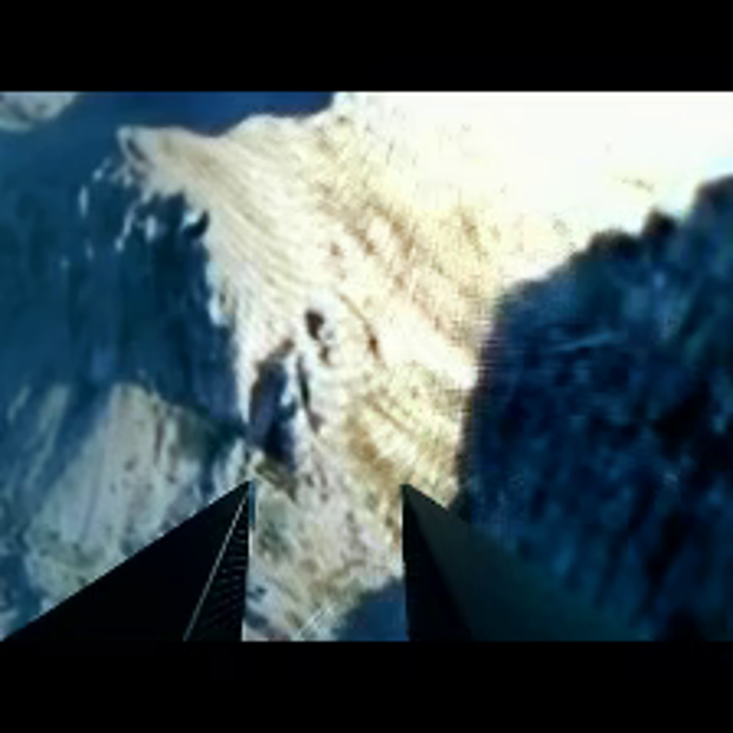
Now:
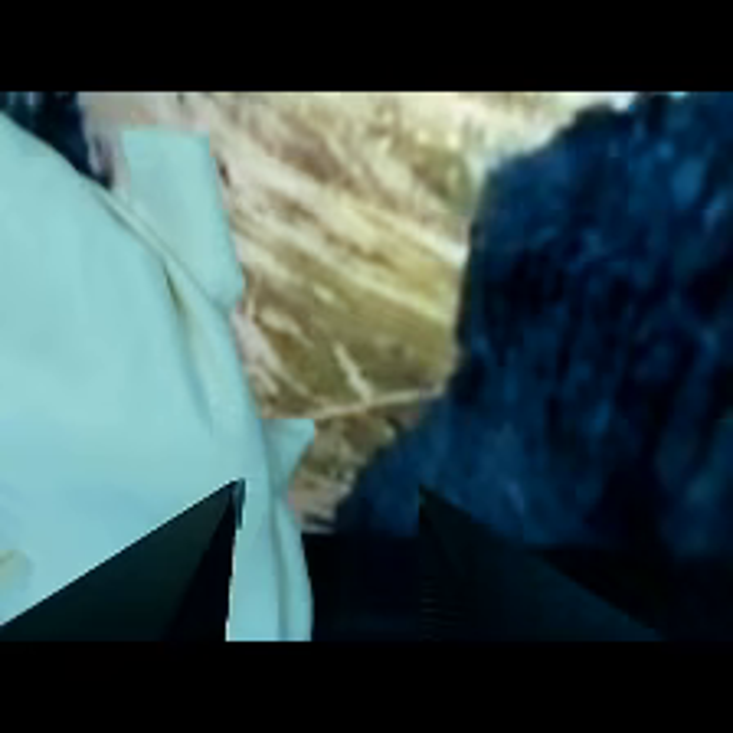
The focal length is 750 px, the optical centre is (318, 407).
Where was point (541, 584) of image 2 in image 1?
on the gripper
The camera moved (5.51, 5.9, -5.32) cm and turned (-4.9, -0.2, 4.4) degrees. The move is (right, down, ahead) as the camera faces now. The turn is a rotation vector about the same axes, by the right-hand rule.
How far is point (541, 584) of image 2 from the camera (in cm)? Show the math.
In image 1: it moves with the camera, so can't triangulate
Estimated depth ≈ 15.9 cm
